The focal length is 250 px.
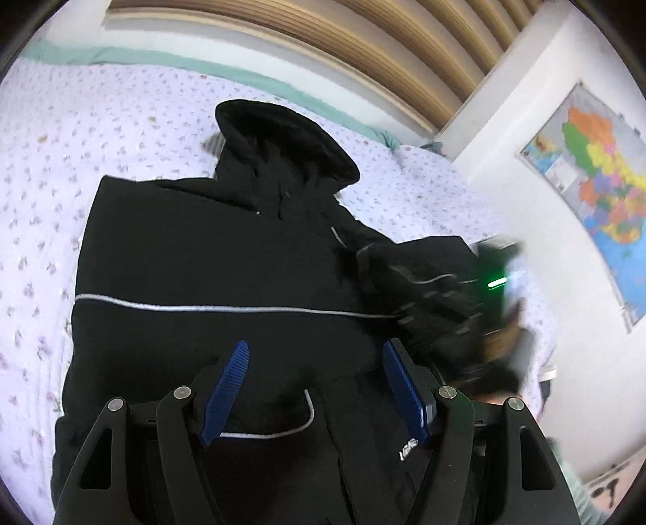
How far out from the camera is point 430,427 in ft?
0.212

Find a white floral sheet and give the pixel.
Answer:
(120, 129)

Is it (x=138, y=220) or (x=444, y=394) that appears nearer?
(x=444, y=394)

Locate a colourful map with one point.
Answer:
[597,173]

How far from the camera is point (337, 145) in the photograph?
40.8cm

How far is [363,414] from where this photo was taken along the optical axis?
208mm

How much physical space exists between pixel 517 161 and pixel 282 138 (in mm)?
1089

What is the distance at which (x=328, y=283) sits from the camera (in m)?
0.264

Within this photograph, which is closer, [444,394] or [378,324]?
[444,394]

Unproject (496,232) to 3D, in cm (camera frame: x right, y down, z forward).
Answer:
(58.4, -14.0, 66.7)

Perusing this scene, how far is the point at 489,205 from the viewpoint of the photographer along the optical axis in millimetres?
753

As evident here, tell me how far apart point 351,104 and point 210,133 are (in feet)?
2.125

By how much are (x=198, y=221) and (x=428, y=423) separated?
0.753 ft

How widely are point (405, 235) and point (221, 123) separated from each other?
17.14 inches

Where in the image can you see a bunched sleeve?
(424, 278)

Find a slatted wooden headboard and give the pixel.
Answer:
(363,44)

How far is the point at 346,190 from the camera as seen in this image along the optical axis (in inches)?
20.16

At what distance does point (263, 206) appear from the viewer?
0.982 feet

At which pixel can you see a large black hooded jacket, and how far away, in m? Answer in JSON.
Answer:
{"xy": [210, 250], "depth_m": 0.203}

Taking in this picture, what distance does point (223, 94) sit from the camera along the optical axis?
1.529 feet

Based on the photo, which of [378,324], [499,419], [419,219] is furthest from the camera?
[419,219]

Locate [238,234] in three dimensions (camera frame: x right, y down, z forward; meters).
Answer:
(-0.078, -0.039, 0.228)
